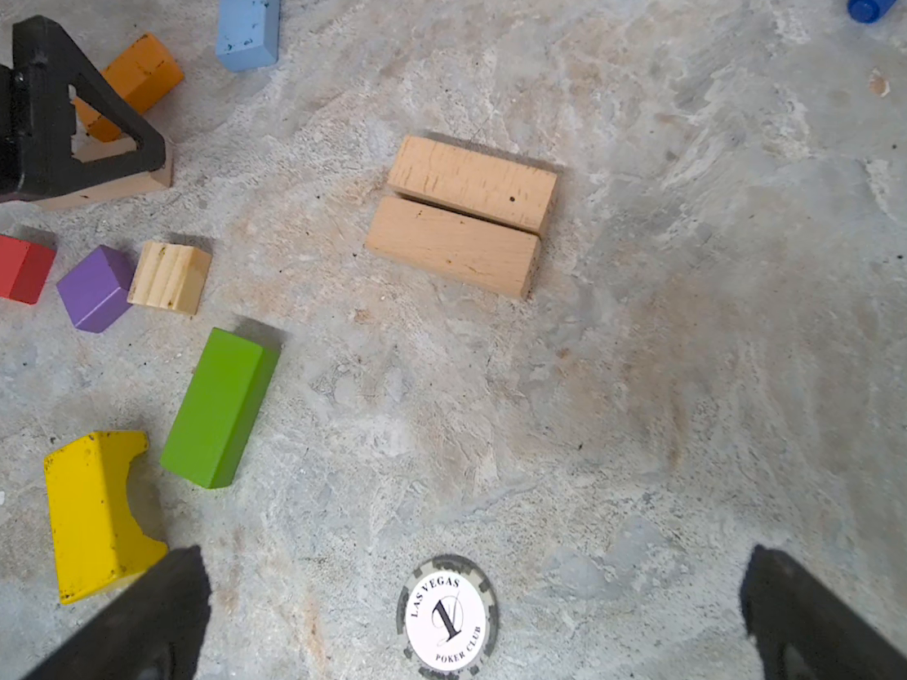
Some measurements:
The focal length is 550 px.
### If a sheet were pulled sideways across the picture so it covered the poker chip at column 447, row 609 before the green bar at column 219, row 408, which side would it come from, left or right?
right

### Which of the red cube at column 18, row 262 or the green bar sits with a smaller gap to the image's upper border?
the red cube

### Wiping the photo from its left edge toward its right edge, which gets reached sooner, the green bar or the red cube at column 18, row 262?
the red cube

### Does dragging the red cube at column 18, row 262 rightward take it away from the middle of the image?
no

